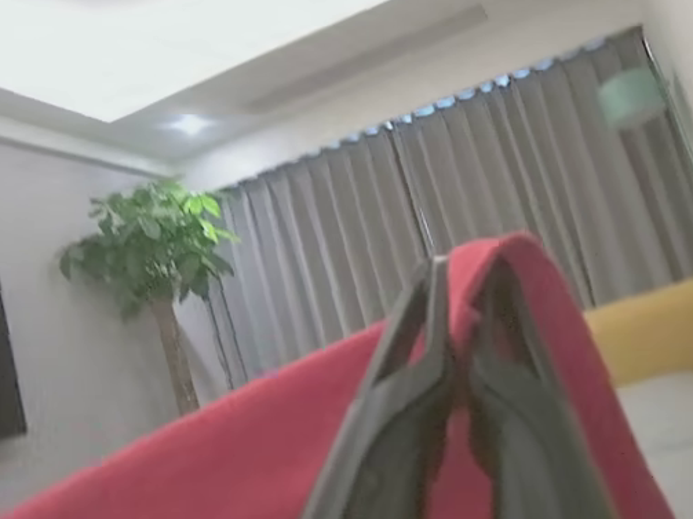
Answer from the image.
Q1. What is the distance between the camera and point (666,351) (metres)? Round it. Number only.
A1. 2.6

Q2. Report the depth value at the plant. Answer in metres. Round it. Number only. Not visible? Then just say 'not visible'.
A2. 3.5

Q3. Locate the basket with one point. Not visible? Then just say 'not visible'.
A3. not visible

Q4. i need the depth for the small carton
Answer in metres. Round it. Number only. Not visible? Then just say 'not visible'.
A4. not visible

